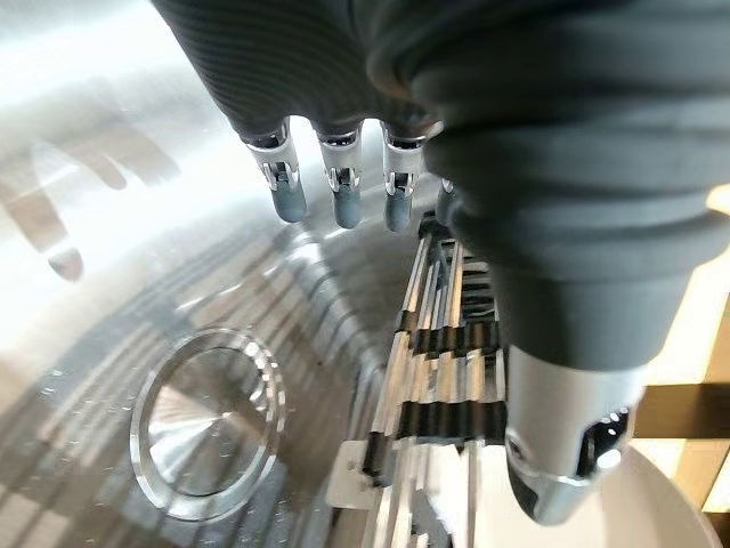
Q: the depth at the surface at (361,373)?
[1] 75.9 centimetres
[2] 50.5 centimetres
A: 2
Q: Give me the range from the camera to the surface at (431,403).
[1] 20.0 centimetres
[2] 28.9 centimetres
A: 1
Q: In three-dimensional space, how far apart are the surface at (146,427) and the surface at (431,403)?
[1] 31.6 centimetres
[2] 19.0 centimetres
A: 2
Q: If you measured straight from the surface at (129,496) to the surface at (134,306) with a ruler, what would you get?
[1] 12.0 centimetres
[2] 6.3 centimetres
A: 1
Q: What's the z-distance of the surface at (129,496) from the camera?
[1] 12.6 centimetres
[2] 22.2 centimetres
A: 2
